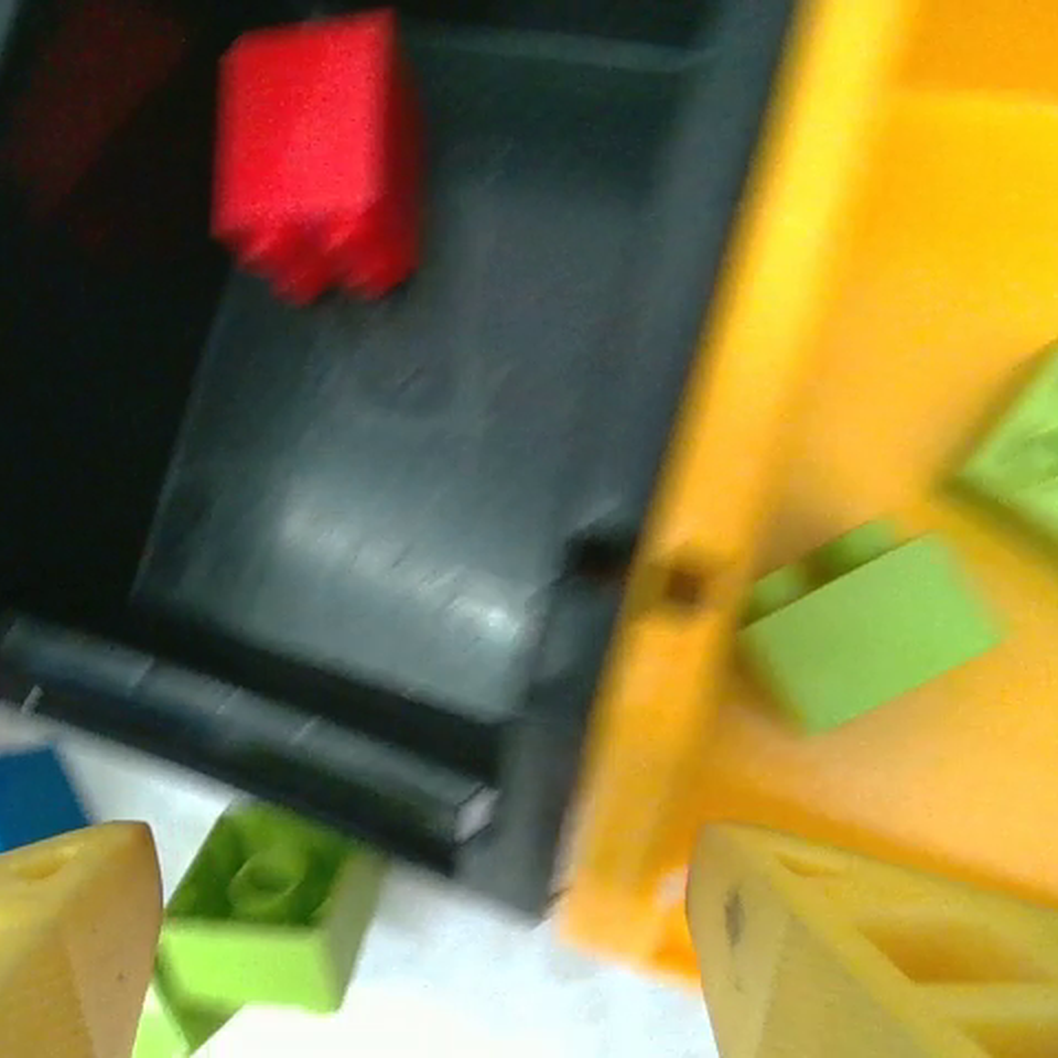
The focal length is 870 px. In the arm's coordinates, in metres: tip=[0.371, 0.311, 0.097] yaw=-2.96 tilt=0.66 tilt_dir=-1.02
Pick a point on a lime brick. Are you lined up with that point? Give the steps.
Lime brick: pixel (876, 629)
Where the gripper would land if lowered straight down: (485, 817)
Gap right in the picture: about 0.057 m
Gap up in the picture: about 0.026 m
Picture right, in the arm's axes = (cos(yaw), sin(yaw)) = (cos(-2.96), sin(-2.96)) = (-0.984, -0.181)
Picture up, in the arm's axes = (-sin(yaw), cos(yaw)) = (0.181, -0.984)
Move = gap right * picture right + gap up * picture up = 0.057 * (-0.984, -0.181) + 0.026 * (0.181, -0.984) = (-0.051, -0.036) m
New position = tip + move = (0.371, 0.311) + (-0.051, -0.036) = (0.320, 0.275) m
Distance to move = sqrt((-0.051)^2 + (-0.036)^2) = 0.062 m
Lined up (within 0.02 m)? 0.062 >= 0.02, so no
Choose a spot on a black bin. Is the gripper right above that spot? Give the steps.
Black bin: pixel (303, 552)
Where the gripper would land if lowered straight down: (485, 817)
Gap right in the picture: about -0.049 m
Gap up in the picture: about 0.048 m
Picture right, in the arm's axes = (cos(yaw), sin(yaw)) = (cos(-2.96), sin(-2.96)) = (-0.984, -0.181)
Picture up, in the arm's axes = (-sin(yaw), cos(yaw)) = (0.181, -0.984)
Move = gap right * picture right + gap up * picture up = -0.049 * (-0.984, -0.181) + 0.048 * (0.181, -0.984) = (0.057, -0.038) m
New position = tip + move = (0.371, 0.311) + (0.057, -0.038) = (0.428, 0.273) m
Distance to move = sqrt(0.057^2 + (-0.038)^2) = 0.069 m
Lined up (within 0.02 m)? 0.069 >= 0.02, so no
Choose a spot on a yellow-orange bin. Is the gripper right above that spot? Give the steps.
Yellow-orange bin: pixel (931, 230)
Where the gripper would land if lowered straight down: (485, 817)
Gap right in the picture: about 0.080 m
Gap up in the picture: about 0.103 m
Picture right, in the arm's axes = (cos(yaw), sin(yaw)) = (cos(-2.96), sin(-2.96)) = (-0.984, -0.181)
Picture up, in the arm's axes = (-sin(yaw), cos(yaw)) = (0.181, -0.984)
Move = gap right * picture right + gap up * picture up = 0.080 * (-0.984, -0.181) + 0.103 * (0.181, -0.984) = (-0.060, -0.116) m
New position = tip + move = (0.371, 0.311) + (-0.060, -0.116) = (0.311, 0.195) m
Distance to move = sqrt((-0.060)^2 + (-0.116)^2) = 0.131 m
Lined up (within 0.02 m)? 0.131 >= 0.02, so no
